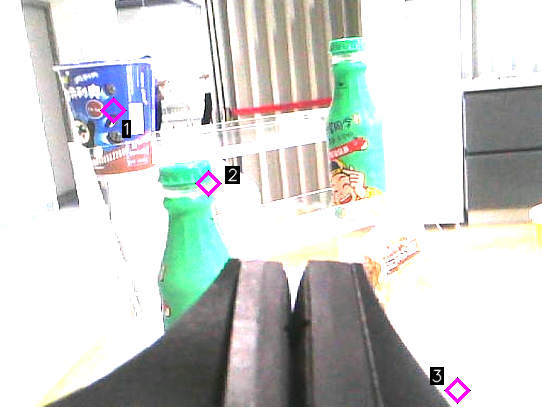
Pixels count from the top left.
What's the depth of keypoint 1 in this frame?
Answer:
About 46.7 cm.
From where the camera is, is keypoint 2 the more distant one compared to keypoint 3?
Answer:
No.
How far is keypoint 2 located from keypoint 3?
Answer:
About 39.0 cm.
